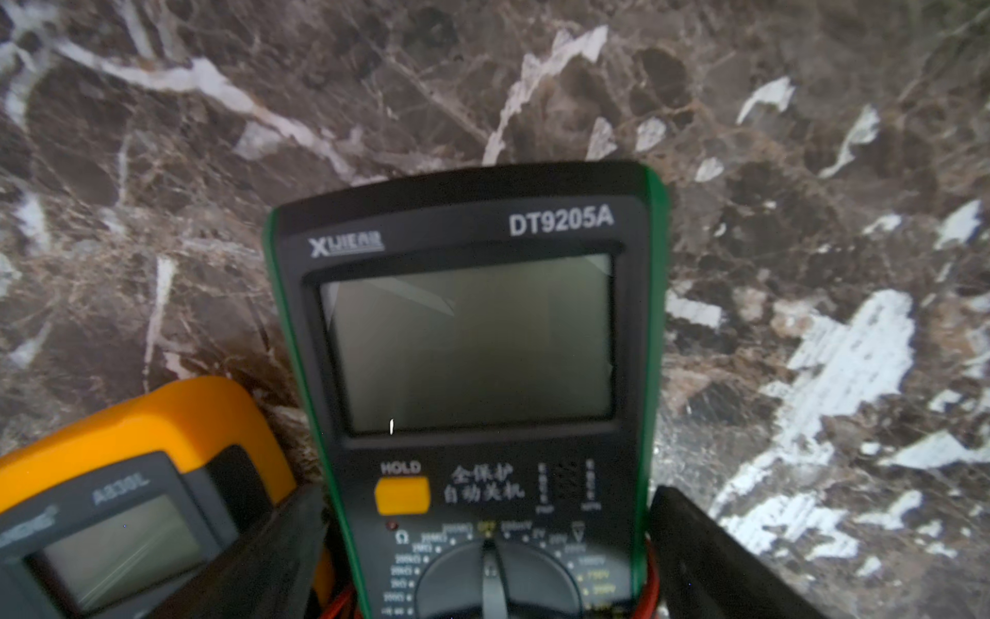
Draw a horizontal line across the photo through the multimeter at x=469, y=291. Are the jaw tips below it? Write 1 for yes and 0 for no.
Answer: 1
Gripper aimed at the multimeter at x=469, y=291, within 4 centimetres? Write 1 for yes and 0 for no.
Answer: 0
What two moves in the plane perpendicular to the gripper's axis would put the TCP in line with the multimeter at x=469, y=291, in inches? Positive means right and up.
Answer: (-0.1, 2.3)
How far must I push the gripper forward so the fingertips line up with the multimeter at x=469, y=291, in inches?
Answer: 0.2
